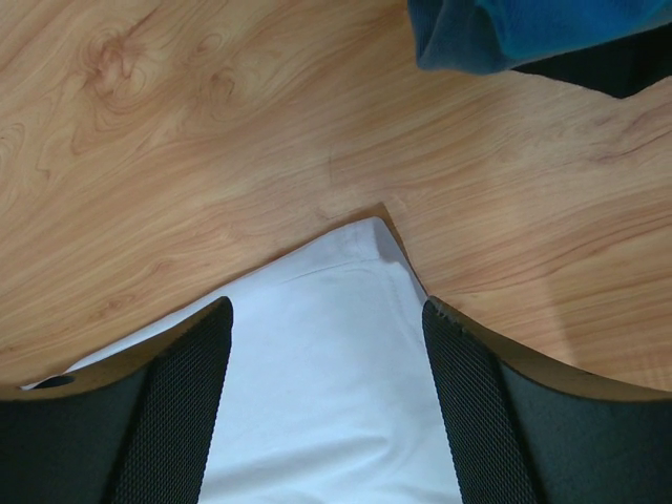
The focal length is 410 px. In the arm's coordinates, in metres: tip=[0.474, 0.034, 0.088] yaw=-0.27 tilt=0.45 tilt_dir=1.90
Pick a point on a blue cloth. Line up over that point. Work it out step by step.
Blue cloth: at (504, 25)
Spot straight below the gripper: (361, 235)
Error right in the image ≈ 0.041 m
Error up in the image ≈ 0.090 m
Image right, in the arm's axes = (cos(yaw), sin(yaw)) = (cos(-0.27), sin(-0.27)) = (0.964, -0.267)
Image up, in the arm's axes = (-sin(yaw), cos(yaw)) = (0.267, 0.964)
Move = error right × image right + error up × image up = 0.041 × (0.964, -0.267) + 0.090 × (0.267, 0.964) = (0.064, 0.076) m
Target = tip + move = (0.474, 0.034) + (0.064, 0.076) = (0.538, 0.110) m
Length of the move = √(0.064² + 0.076²) = 0.099 m
Lined up already (within 0.02 m)? 0.099 ≥ 0.02, so no
